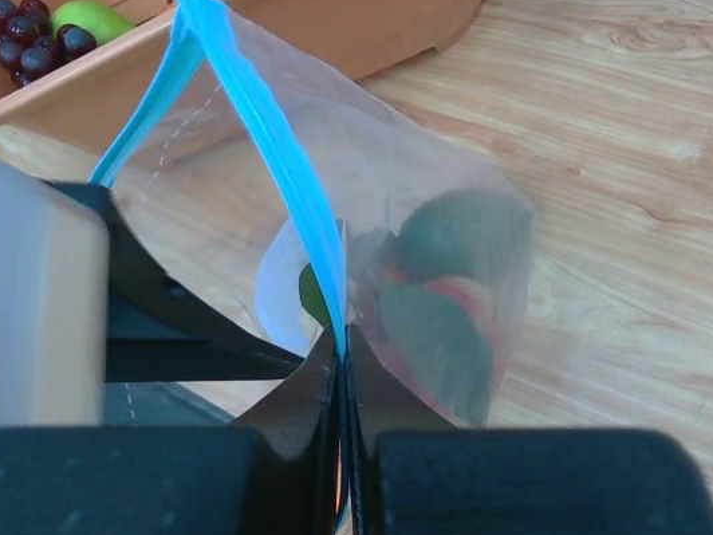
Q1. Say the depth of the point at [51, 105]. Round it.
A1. Around 30 cm

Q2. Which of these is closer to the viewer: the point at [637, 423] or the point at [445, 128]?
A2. The point at [637, 423]

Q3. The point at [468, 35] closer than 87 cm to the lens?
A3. Yes

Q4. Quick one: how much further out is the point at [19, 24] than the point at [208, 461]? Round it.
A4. Around 32 cm

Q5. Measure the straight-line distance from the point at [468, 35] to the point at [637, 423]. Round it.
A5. Around 29 cm

